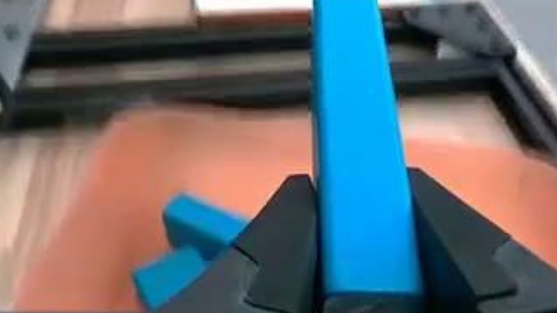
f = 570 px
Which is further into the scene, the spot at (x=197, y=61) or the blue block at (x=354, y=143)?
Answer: My answer is the spot at (x=197, y=61).
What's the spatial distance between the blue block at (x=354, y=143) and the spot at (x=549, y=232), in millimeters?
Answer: About 161 millimeters, straight-line.
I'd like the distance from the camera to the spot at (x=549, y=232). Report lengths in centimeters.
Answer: It's 22.7 centimeters away.
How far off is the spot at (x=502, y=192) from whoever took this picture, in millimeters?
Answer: The depth is 246 millimeters.
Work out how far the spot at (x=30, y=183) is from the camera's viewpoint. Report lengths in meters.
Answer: Its depth is about 0.302 meters.
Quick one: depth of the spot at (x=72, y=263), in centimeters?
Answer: It's about 21.4 centimeters away.
